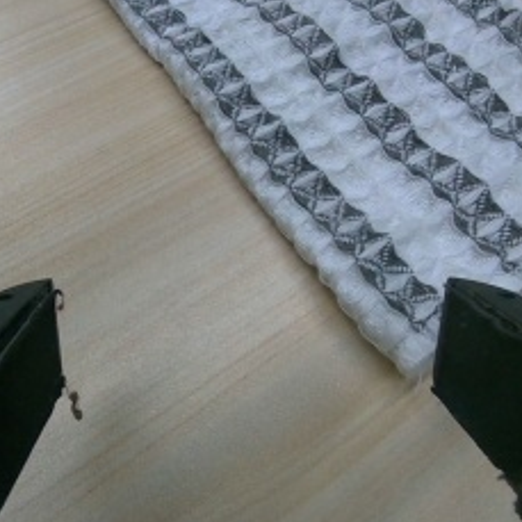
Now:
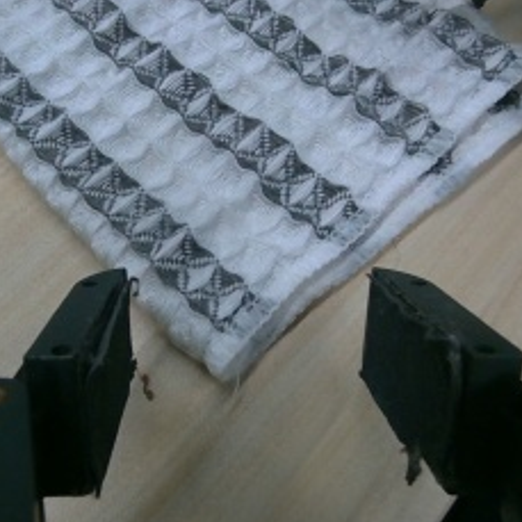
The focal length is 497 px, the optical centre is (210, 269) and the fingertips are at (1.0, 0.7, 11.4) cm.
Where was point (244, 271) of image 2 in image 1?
[435, 285]
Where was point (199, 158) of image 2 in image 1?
[395, 181]
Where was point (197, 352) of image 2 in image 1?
[388, 346]
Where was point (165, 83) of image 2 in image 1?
[369, 111]
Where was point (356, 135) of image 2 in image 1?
out of view
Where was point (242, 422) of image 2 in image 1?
[415, 420]
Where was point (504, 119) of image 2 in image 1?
out of view
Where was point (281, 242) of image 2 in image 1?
[469, 267]
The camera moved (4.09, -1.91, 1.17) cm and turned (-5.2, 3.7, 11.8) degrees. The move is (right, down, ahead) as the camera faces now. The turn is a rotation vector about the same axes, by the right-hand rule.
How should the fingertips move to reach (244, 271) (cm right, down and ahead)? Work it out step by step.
Same point in image 1: (435, 285)
Lens distortion: small
Without the rotation = (435, 285) rotated by (5.2, -3.7, -11.8) degrees = (393, 198)
Disparity in x = 393 − 244 = 149 px
Pixels from centre = 393 − 210 = 183 px
Depth = (focal length × move right − pixels from centre × move ahead) ÷ disparity = (497 × 4.09 − 183 × 1.17) ÷ 149 = (2032.73 − 214.11) ÷ 149 = 1818.62 ÷ 149 = 12.2 cm
Right of the camera = (x − centre x) × depth ÷ focal length = (244 − 210) × 12.2 ÷ 497 = 0.8 cm
Down from the camera = (y − centre y) × depth ÷ focal length = (271 − 269) × 12.2 ÷ 497 = 0.0 cm
Offset = (right, down, depth) − fingertips = (0.8, 0.0, 12.2) − (1.0, 0.7, 11.4) = (-0.2, -0.7, 0.8) cm
Between the fingers? maybe
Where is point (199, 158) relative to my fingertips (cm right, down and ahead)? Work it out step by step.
Same point in image 1: (395, 181)
Lens distortion: small
Without the rotation = (395, 181) rotated by (5.2, -3.7, -11.8) degrees = (337, 103)
Disparity in x = 337 − 199 = 138 px
Pixels from centre = 337 − 210 = 127 px
Depth = (focal length × move right − pixels from centre × move ahead) ÷ disparity = (497 × 4.09 − 127 × 1.17) ÷ 138 = (2032.73 − 148.59) ÷ 138 = 1884.14 ÷ 138 = 13.7 cm
Right of the camera = (x − centre x) × depth ÷ focal length = (199 − 210) × 13.7 ÷ 497 = -0.3 cm
Down from the camera = (y − centre y) × depth ÷ focal length = (158 − 269) × 13.7 ÷ 497 = -3.1 cm
Offset = (right, down, depth) − fingertips = (-0.3, -3.1, 13.7) − (1.0, 0.7, 11.4) = (-1.3, -3.8, 2.3) cm
Between the fingers? no
